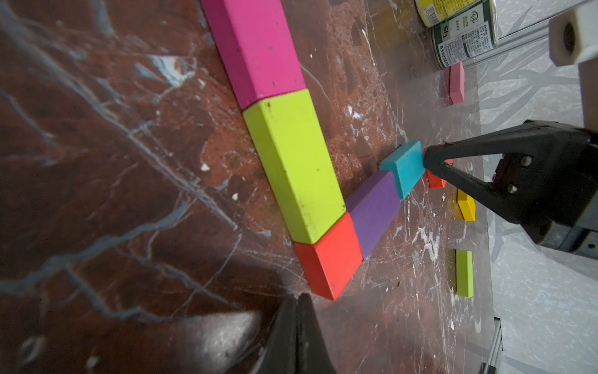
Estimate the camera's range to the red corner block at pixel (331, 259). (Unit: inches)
roughly 3.9 in

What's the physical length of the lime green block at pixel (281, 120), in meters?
roughly 0.059 m

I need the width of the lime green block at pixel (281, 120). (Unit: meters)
roughly 0.032 m

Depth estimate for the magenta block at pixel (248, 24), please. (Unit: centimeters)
roughly 7.6 cm

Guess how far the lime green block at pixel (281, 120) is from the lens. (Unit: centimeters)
roughly 8.4 cm

